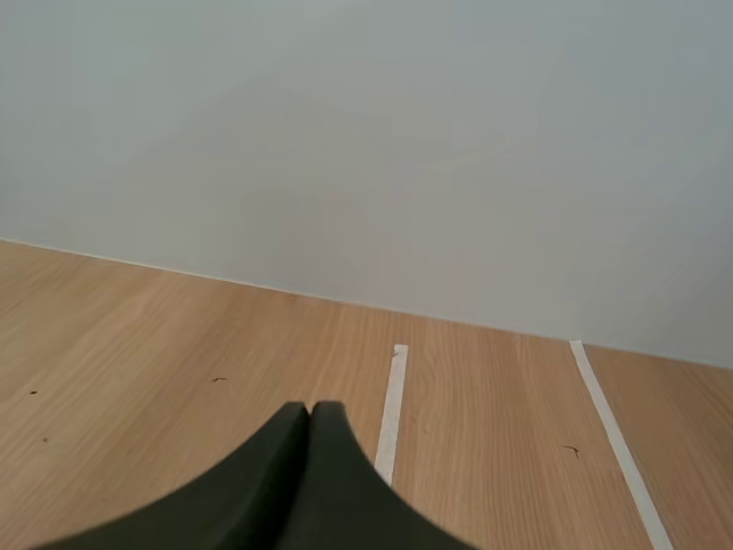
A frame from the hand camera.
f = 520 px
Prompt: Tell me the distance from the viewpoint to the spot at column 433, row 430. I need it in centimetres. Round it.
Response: 35 centimetres

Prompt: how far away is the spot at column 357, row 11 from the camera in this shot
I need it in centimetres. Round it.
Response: 39 centimetres

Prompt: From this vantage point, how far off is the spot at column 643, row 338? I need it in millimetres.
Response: 478 millimetres

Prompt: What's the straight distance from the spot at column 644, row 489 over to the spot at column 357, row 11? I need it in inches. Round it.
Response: 15 inches

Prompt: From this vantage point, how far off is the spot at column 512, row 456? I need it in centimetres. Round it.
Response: 34 centimetres

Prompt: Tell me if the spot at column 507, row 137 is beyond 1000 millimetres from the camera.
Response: nope

